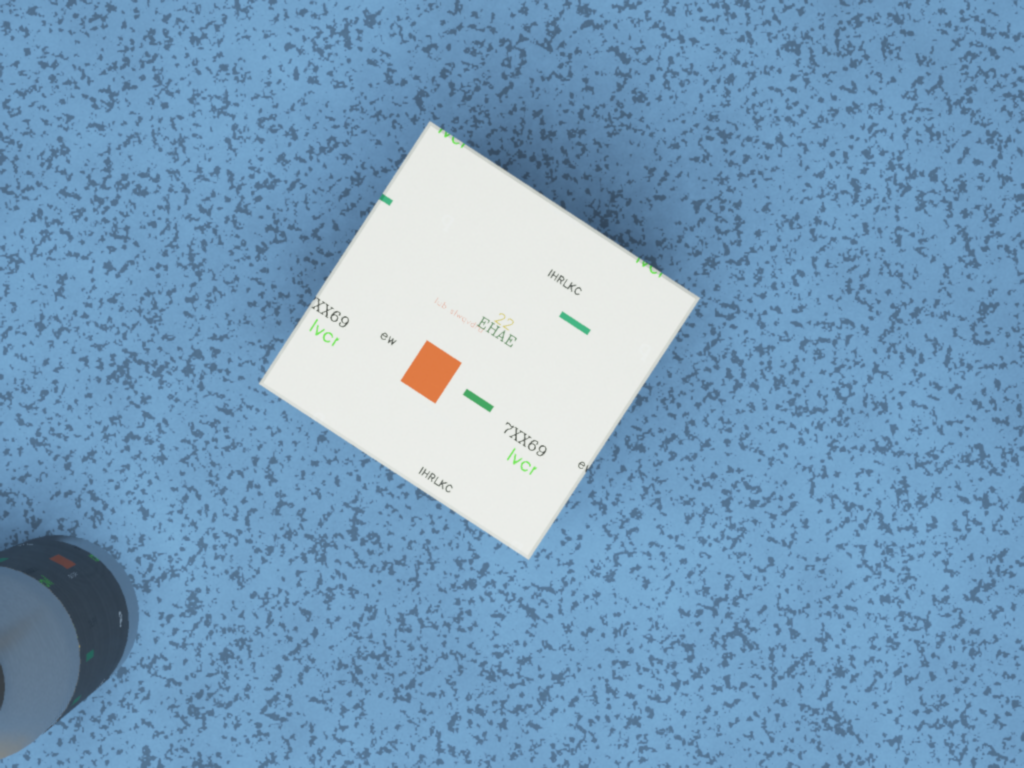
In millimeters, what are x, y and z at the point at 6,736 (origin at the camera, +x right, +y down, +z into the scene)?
(-120, 84, 452)

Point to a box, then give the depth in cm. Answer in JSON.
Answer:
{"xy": [479, 340], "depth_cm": 42.9}

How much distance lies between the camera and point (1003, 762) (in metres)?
0.553

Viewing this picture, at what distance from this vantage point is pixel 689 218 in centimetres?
55.0

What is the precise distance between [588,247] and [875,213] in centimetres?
15.1

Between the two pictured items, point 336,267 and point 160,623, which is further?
point 160,623

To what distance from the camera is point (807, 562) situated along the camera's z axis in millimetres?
552

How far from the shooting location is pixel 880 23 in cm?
54.9

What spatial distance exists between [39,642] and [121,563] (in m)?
0.097

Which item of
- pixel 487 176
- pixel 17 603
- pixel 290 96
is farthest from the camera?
pixel 290 96

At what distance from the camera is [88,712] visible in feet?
1.813

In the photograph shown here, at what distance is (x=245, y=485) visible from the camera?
1.809 ft

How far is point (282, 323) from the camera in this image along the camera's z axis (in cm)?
55.0

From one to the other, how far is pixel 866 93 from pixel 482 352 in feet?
0.590

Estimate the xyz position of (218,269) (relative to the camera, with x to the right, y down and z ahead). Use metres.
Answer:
(-0.085, -0.033, 0.550)

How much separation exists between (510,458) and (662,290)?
0.051 metres

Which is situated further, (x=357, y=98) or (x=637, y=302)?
(x=357, y=98)

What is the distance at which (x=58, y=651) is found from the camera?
461 millimetres
